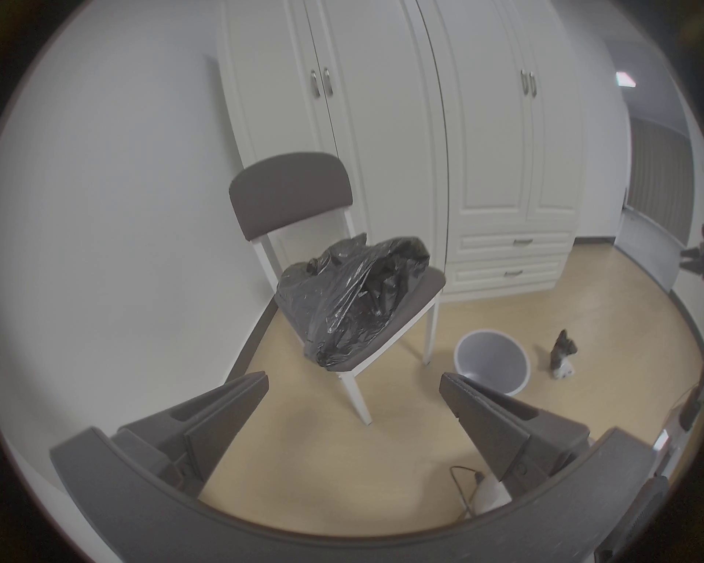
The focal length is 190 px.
1. Need to know if point <206, 270> is further from the camera than point <417, 300>.
Yes.
2. Does point <274, 159> or point <507, 256> sit farther from the camera?
point <507, 256>
3. Under 50 centimetres from the camera, point <506, 287>?
No.
4. Determine the distance from point <506, 287> to point <507, 256>. Use centimetres. Digits only.
20.1
5. camera to point <360, 357> distance pls
Use centimetres. Digits only.
32.5
6. What's the depth to point <425, 446> (centimetres)? Digits only.
46.3
